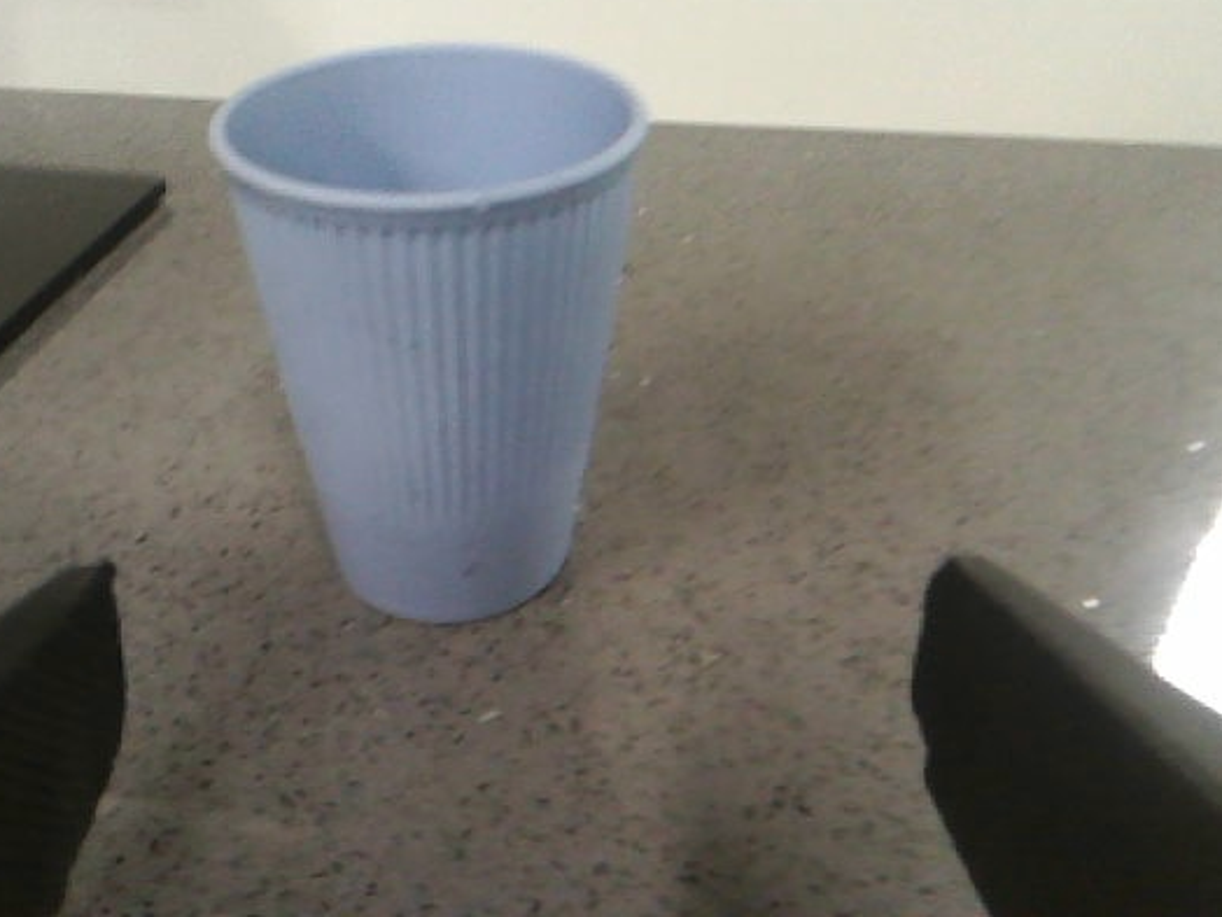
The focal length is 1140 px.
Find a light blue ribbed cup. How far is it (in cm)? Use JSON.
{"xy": [467, 311], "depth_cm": 20.3}
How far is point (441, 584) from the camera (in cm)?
24.5
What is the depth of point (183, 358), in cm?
35.2
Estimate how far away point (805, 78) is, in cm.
50.5
